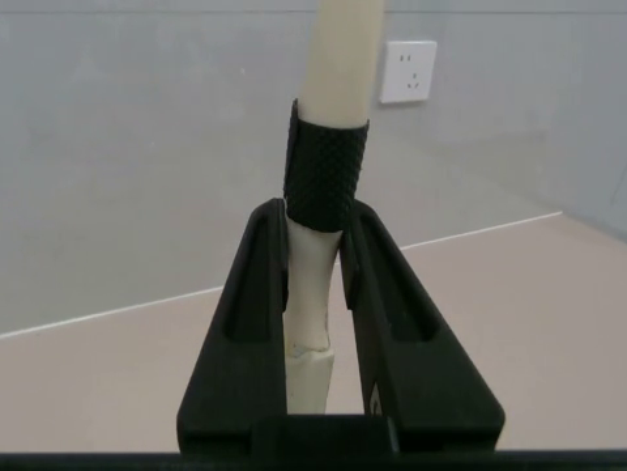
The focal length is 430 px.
Q: Which one's nearer, the surface at <310, 386> or the utensil at pixel <332, 170>?
A: The utensil at pixel <332, 170> is the nearer one.
Q: The surface at <205, 47> or the surface at <315, 194>: which one is farther away from the camera?
A: Farther: the surface at <205, 47>
Q: Could you check if the surface at <547, 230> is closer to the camera than 1000 mm? (yes/no)
A: yes
Q: Where along the depth axis is the surface at <572, 77>, counting from the camera?
A: 587 mm.
